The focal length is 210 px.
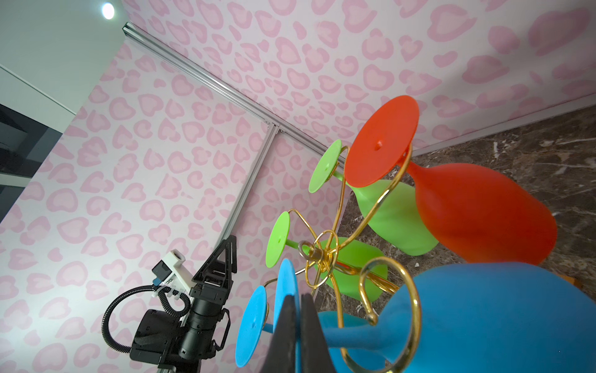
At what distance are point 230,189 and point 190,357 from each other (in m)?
0.492

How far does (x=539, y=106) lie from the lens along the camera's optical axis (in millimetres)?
391

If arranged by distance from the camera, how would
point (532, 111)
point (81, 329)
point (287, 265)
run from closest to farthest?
point (287, 265) → point (532, 111) → point (81, 329)

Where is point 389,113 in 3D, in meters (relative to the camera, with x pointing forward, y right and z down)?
(0.168, 0.075, -0.056)

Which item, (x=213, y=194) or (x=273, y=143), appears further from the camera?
(x=273, y=143)

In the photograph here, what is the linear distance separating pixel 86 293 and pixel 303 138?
0.840m

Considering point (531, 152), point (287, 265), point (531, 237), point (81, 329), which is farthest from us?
point (81, 329)

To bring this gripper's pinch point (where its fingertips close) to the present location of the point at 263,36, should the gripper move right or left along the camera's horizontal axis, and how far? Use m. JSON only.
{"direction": "left", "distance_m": 0.083}

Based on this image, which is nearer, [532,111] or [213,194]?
[532,111]

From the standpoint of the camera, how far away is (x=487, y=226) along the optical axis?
6.76 inches

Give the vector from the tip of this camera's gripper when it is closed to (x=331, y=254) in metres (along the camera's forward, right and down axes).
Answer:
(0.111, 0.036, 0.011)

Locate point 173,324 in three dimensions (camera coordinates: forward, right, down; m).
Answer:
(0.372, -0.220, 0.229)

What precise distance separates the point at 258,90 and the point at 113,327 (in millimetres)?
833

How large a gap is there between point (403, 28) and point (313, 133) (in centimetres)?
47.2

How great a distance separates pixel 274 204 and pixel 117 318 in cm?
58.6

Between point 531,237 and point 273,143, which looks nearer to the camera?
point 531,237

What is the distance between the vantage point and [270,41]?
0.529 m

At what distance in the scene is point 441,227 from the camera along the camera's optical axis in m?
0.184

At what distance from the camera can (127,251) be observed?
2.148 feet

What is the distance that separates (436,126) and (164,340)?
731 millimetres

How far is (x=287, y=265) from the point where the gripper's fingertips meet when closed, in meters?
0.019

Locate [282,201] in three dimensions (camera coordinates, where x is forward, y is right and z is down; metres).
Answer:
(0.834, -0.053, 0.053)

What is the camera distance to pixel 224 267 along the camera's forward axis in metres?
0.390

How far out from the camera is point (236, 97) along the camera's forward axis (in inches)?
30.58

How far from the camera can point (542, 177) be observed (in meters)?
0.337

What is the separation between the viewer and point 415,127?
133 millimetres

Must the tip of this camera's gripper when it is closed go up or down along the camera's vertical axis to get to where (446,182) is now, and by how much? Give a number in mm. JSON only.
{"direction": "up", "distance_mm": 55}
